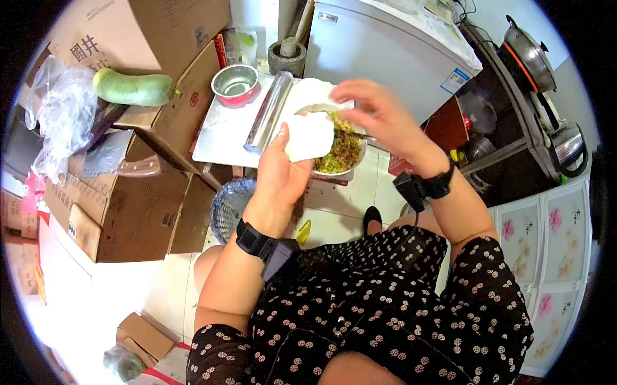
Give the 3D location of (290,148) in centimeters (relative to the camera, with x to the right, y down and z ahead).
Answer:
(-2.0, -7.5, 31.3)

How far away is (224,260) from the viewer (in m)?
0.267

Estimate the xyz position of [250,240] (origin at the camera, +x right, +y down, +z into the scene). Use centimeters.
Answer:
(-7.2, 6.2, 26.1)

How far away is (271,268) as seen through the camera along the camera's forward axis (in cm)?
25.5

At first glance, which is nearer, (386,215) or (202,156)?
(202,156)

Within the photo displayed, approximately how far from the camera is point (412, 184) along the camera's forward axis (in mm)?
270

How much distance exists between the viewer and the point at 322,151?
1.015 ft

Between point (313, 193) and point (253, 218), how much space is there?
2.147 feet

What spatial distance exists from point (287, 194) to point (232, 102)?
0.334m

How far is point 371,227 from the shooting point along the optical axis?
2.818 ft

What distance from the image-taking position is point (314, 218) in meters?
0.881

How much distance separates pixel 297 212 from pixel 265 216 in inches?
24.50

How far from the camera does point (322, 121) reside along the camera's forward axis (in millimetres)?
312

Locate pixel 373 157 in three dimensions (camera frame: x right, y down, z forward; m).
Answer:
(0.377, -0.203, 0.998)

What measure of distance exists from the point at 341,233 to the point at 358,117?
0.694 metres

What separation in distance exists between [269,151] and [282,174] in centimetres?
3.8

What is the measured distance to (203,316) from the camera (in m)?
0.235

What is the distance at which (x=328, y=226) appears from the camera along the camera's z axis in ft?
2.869

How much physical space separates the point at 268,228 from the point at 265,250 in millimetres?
32
